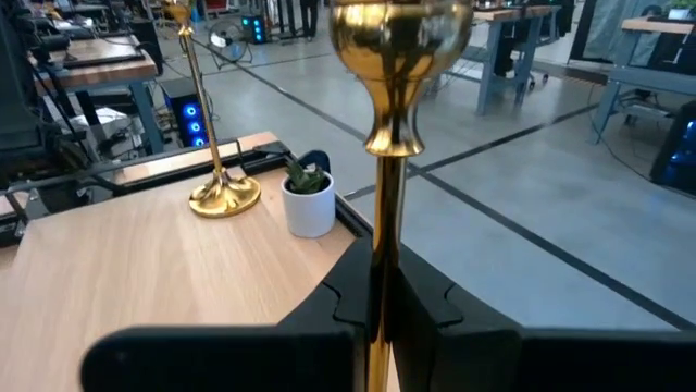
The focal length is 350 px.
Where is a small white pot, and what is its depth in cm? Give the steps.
Location: (310, 208)
Edges: (285, 209), (334, 203)
Size in the image = √((334 - 285)² + (209 - 203)²) = 49 px
Real size ≈ 6.9 cm
Distance = focal length · real size / size in the image = 350 · 6.9 / 49 = 49.3 cm
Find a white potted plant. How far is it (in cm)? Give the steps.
Location: (308, 184)
Edges: (308, 169), (308, 236)
Size in the image = 236 - 169 = 67 px
Real size ≈ 9.6 cm
Distance = focal length · real size / size in the image = 350 · 9.6 / 67 = 50.1 cm
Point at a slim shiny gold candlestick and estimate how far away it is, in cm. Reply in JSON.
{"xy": [399, 38], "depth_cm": 6.7}
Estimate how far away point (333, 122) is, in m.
3.185
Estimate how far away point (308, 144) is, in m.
2.812
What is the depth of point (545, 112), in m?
3.209
